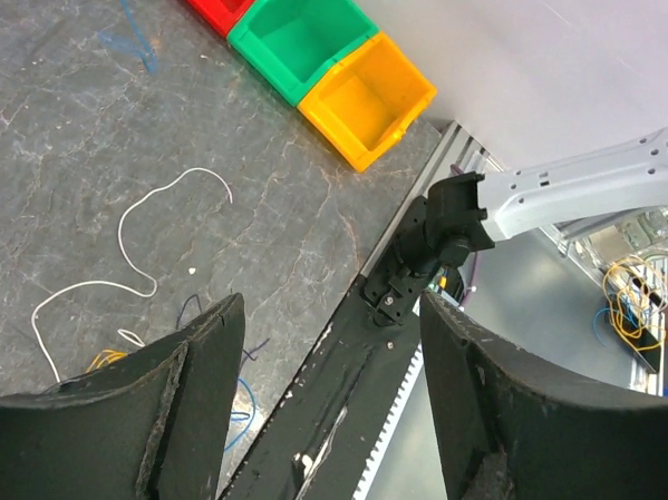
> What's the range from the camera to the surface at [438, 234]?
18.9 in
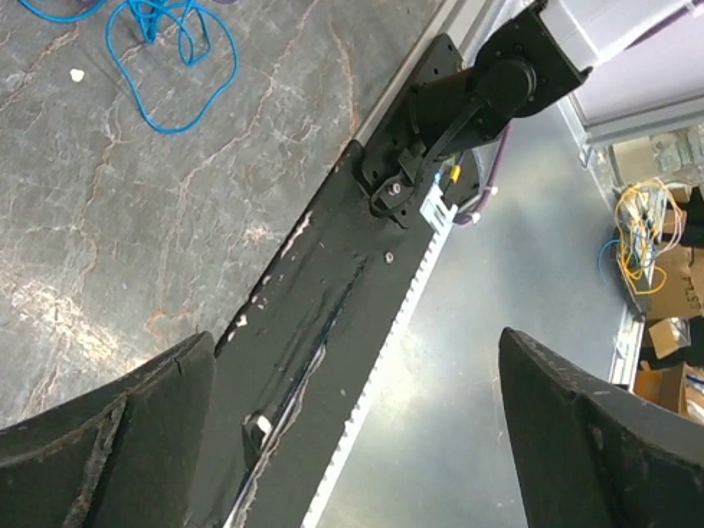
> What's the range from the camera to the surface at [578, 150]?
29.1 in
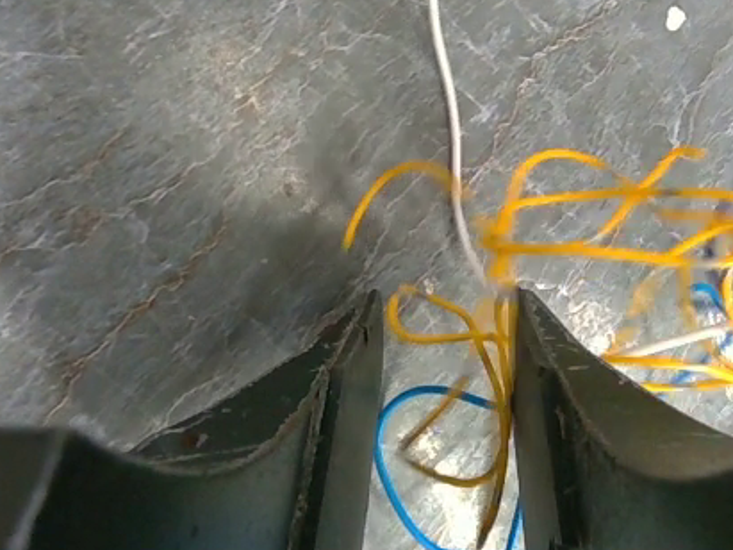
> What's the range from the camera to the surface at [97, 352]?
5.2 in
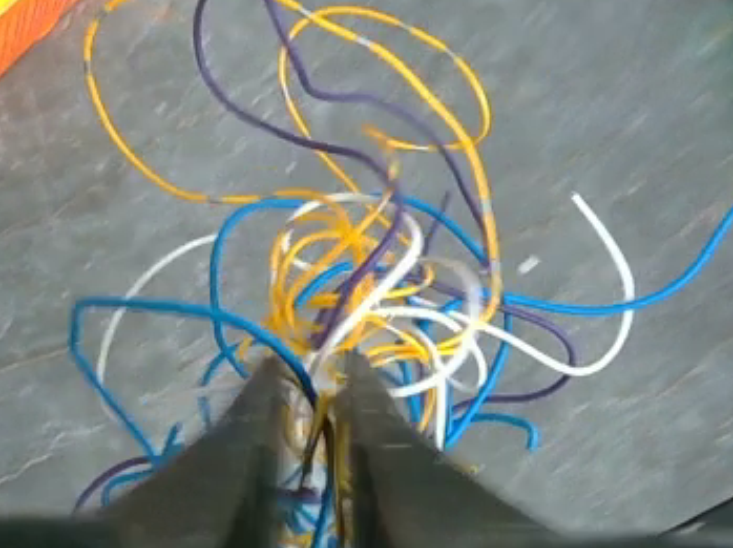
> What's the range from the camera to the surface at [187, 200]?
13.6 in
